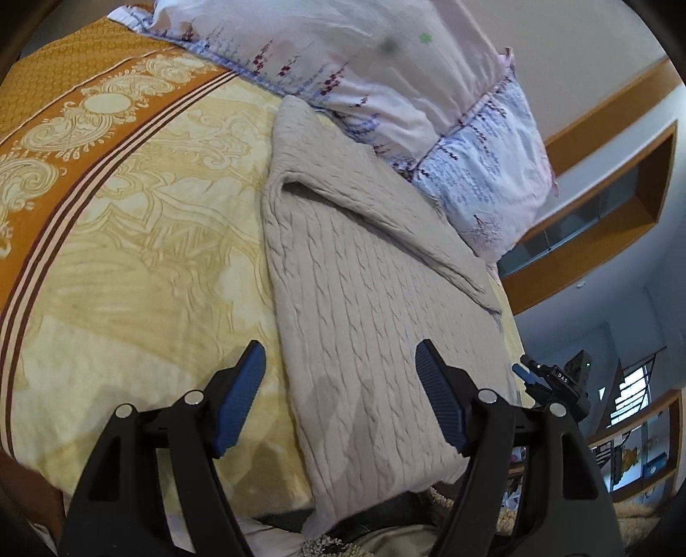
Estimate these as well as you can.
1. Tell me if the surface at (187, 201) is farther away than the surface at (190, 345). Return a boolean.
true
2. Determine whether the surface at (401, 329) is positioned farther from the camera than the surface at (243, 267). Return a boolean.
true
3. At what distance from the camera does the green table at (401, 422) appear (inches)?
not in this picture
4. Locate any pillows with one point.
(386, 77)
